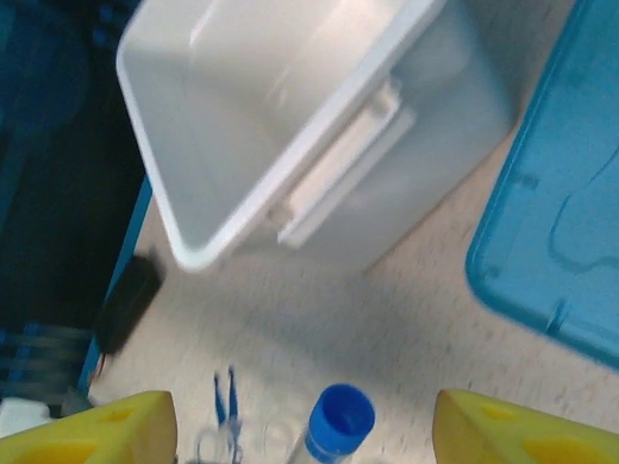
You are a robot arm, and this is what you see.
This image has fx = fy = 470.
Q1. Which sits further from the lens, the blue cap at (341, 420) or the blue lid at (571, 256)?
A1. the blue lid

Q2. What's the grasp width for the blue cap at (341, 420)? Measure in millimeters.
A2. 14 mm

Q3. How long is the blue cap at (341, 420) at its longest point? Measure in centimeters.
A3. 2.3 cm

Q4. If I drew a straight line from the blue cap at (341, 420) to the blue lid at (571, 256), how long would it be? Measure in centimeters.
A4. 24.4 cm

